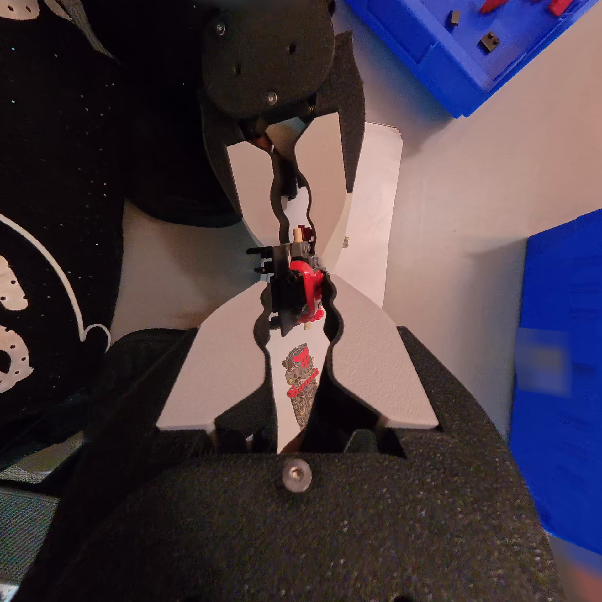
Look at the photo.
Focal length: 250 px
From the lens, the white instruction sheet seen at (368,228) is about 10.4 inches away.
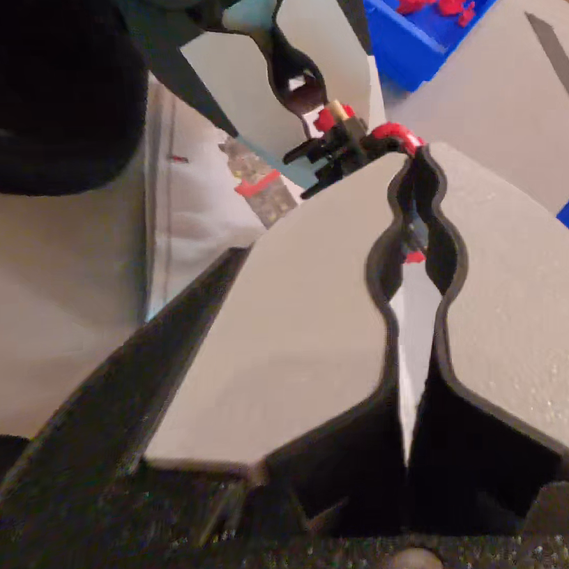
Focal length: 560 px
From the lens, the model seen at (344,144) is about 6.7 inches away.
